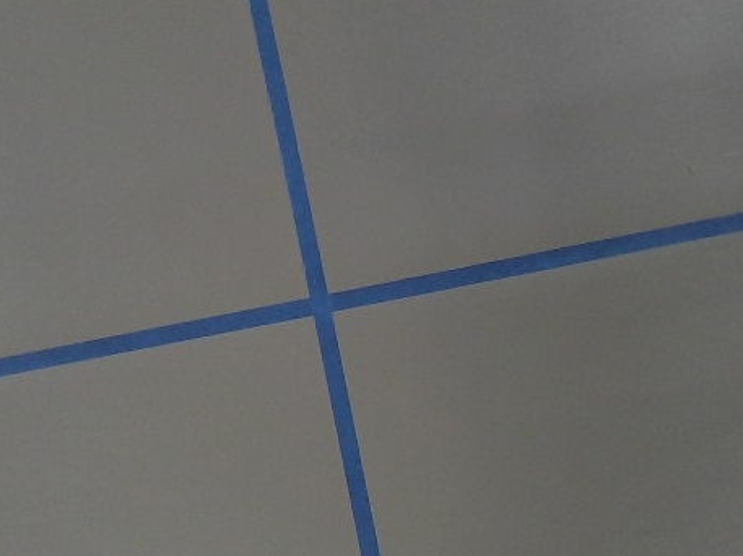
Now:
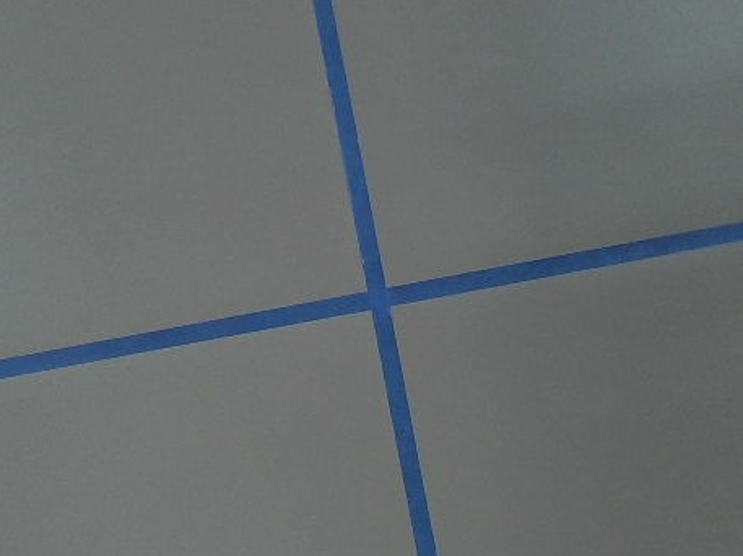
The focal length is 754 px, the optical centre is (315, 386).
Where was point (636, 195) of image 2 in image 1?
[571, 201]
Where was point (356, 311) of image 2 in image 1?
[300, 317]
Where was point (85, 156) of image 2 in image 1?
[28, 167]
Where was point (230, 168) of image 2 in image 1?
[172, 177]
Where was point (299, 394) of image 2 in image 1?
[244, 399]
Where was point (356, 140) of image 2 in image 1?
[297, 148]
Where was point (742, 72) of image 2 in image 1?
[675, 77]
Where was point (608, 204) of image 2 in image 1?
[544, 209]
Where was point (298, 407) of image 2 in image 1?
[243, 412]
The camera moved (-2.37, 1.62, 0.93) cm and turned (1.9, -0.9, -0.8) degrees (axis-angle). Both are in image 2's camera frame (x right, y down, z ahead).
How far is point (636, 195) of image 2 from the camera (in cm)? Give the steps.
Match in image 1: (571, 201)
Lens distortion: small
With the camera's turn undone = (571, 201) rotated by (-1.9, 0.9, 0.8) degrees = (585, 230)
Disparity in x = 585 - 636 = -51 px
Pixels from centre = 585 - 315 = 270 px
Depth = (focal length * move right - pixels from centre * move ahead) / disparity = (754 * (-2.37) - 270 * 0.93) / (-51) = (-1786.98 - 251.1) / (-51) = -2038.08 / (-51) = 40.0 cm
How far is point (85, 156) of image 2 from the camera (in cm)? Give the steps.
Match in image 1: (28, 167)
Lens distortion: small
With the camera's turn undone = (28, 167) rotated by (-1.9, 0.9, 0.8) degrees = (47, 191)
Disparity in x = 47 - 85 = -38 px
Pixels from centre = 47 - 315 = -268 px
Depth = (focal length * move right - pixels from centre * move ahead) / disparity = (754 * (-2.37) - (-268) * 0.93) / (-38) = (-1786.98 - (-249.24)) / (-38) = -1537.74 / (-38) = 40.5 cm
